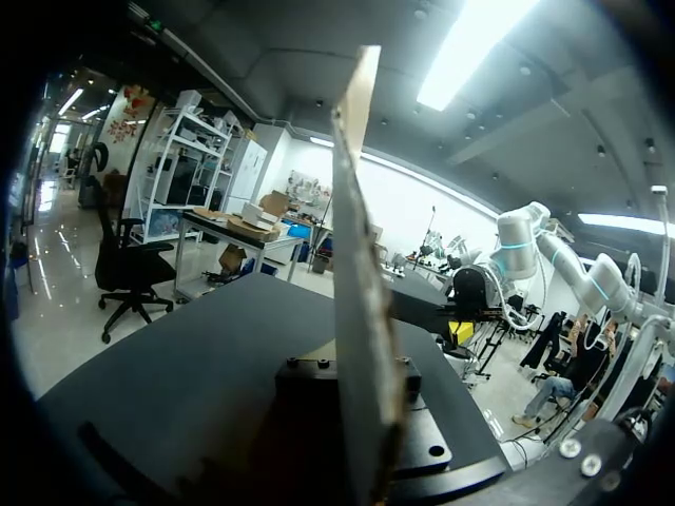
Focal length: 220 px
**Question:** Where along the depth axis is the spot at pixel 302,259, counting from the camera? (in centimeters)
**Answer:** 414.0cm

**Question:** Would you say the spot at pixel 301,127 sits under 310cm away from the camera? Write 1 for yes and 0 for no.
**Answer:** 0

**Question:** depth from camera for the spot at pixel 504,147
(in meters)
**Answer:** 2.664m

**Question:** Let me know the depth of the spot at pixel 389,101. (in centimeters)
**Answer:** 296.7cm

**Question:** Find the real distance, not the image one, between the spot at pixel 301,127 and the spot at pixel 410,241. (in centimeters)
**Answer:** 347.3cm

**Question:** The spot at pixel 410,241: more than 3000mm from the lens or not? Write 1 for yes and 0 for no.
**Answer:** 1

